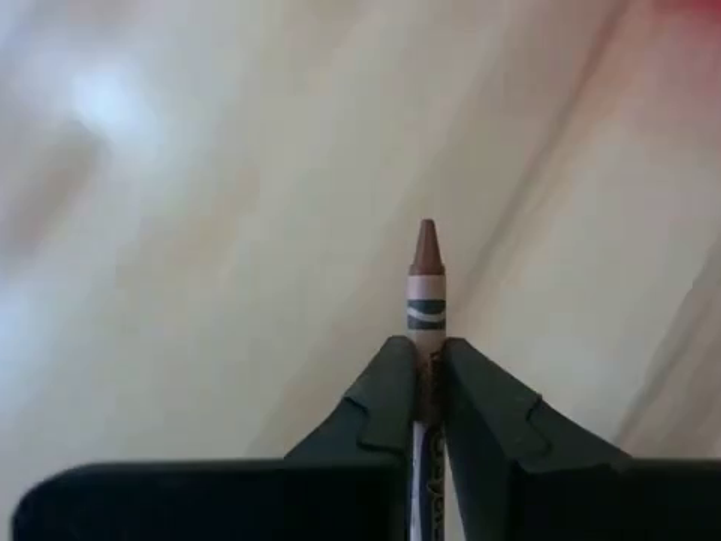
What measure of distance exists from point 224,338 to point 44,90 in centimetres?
13.1

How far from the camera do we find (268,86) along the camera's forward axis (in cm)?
17.8

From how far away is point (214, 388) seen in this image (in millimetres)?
154

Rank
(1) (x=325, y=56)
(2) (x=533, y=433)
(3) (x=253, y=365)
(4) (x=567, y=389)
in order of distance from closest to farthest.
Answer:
(2) (x=533, y=433)
(4) (x=567, y=389)
(3) (x=253, y=365)
(1) (x=325, y=56)

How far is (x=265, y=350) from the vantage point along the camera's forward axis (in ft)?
0.505

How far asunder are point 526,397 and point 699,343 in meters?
0.086

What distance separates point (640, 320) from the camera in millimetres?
133

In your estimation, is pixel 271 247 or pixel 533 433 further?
pixel 271 247

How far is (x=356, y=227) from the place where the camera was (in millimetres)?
158

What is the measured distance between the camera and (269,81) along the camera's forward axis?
0.178 metres

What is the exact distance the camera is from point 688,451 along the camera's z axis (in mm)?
123

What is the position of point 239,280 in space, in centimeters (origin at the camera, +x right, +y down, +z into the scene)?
(-3.9, 0.3, 16.2)

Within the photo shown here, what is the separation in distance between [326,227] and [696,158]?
0.378ft

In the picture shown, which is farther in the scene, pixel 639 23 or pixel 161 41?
pixel 161 41

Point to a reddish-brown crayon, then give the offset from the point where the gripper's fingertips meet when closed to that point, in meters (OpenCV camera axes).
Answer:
[424, 278], offset (-0.004, -0.019, -0.019)

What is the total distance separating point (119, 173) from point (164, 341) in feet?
0.218

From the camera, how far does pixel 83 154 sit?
7.38 inches

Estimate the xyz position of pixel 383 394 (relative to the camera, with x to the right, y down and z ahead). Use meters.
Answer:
(0.004, 0.019, 0.076)
